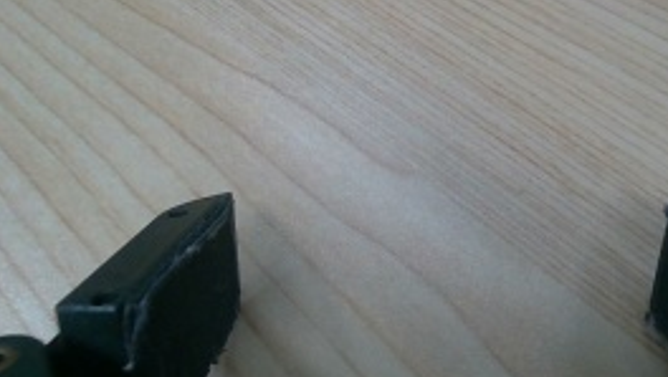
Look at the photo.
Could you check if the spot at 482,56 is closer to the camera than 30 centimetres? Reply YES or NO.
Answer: YES.
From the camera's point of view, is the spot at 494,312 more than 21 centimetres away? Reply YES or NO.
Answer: NO.
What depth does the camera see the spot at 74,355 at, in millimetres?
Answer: Measured from the camera, the spot at 74,355 is 64 millimetres away.
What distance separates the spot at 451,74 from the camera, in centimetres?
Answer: Looking through the camera, the spot at 451,74 is about 13 centimetres away.
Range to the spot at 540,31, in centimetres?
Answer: The range from the camera to the spot at 540,31 is 13 centimetres.
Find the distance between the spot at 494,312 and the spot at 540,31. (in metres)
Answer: The real-world distance between the spot at 494,312 and the spot at 540,31 is approximately 0.07 metres.
